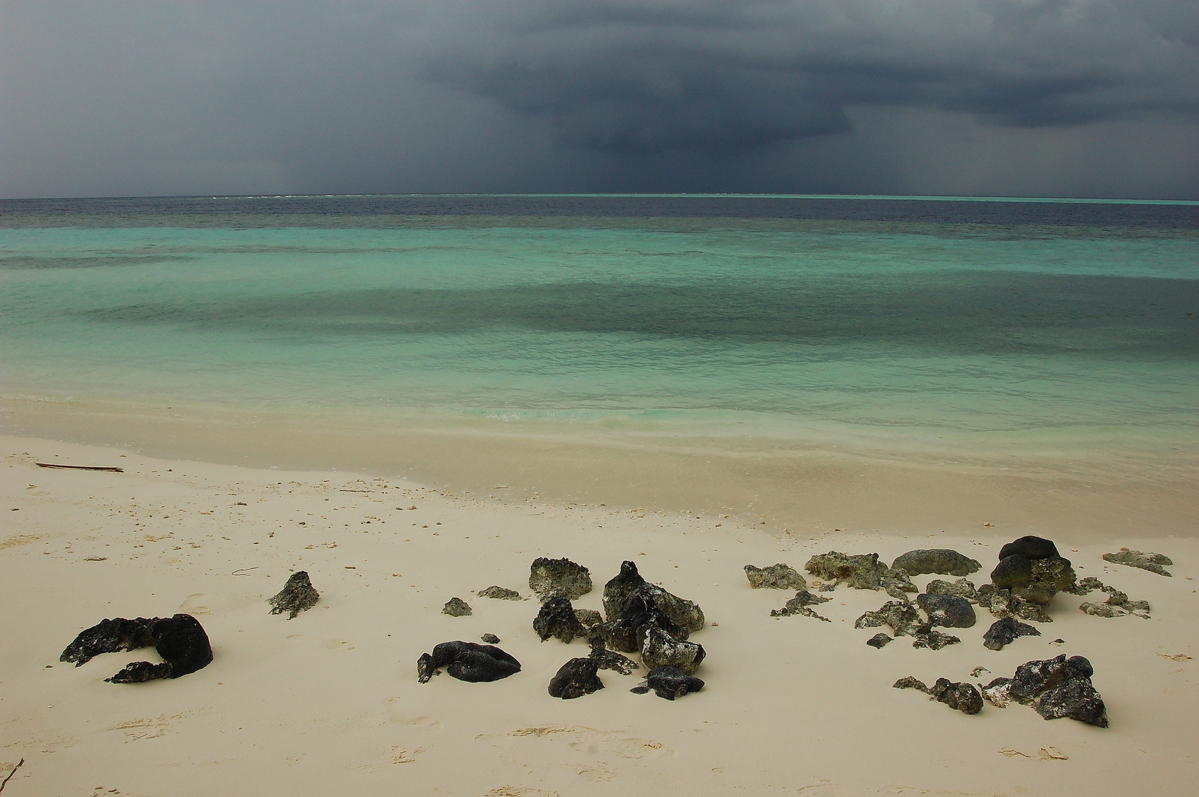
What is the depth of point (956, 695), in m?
3.156
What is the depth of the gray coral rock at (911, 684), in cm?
331.8
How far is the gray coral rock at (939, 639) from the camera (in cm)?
371.7
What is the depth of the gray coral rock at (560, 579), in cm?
428.9
